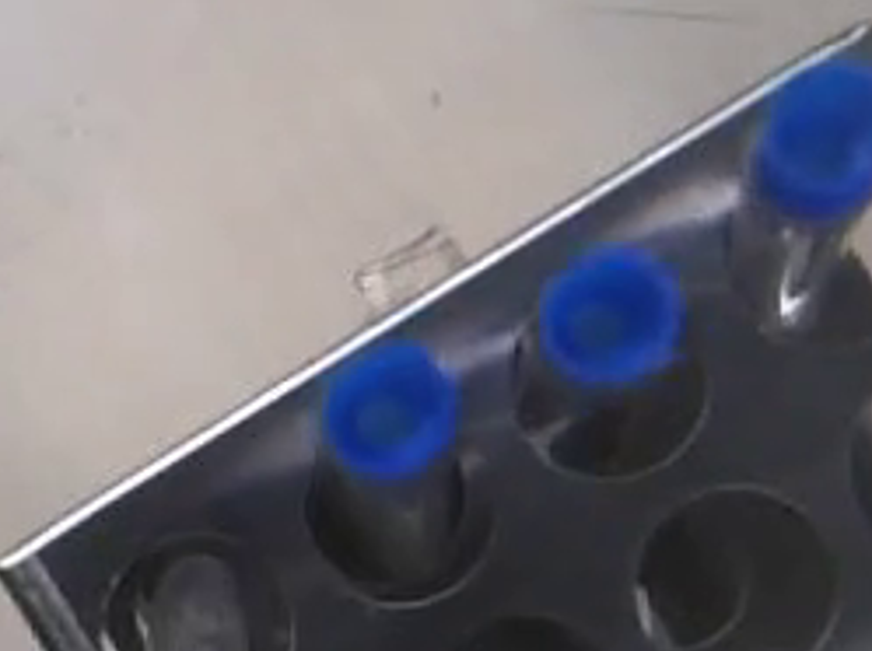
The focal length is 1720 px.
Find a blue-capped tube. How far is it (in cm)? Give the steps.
Position in the image: (828, 148)
Opposite edges: (747, 157), (858, 216)
Span in the image = √((858 - 747)² + (216 - 157)²) = 126 px
Physical span ≈ 1.1 cm
Distance from the camera = focal length · physical span / span in the image = 1720 · 1.1 / 126 = 15.0 cm
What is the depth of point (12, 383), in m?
0.274
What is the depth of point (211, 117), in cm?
27.2
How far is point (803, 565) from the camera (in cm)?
18.4
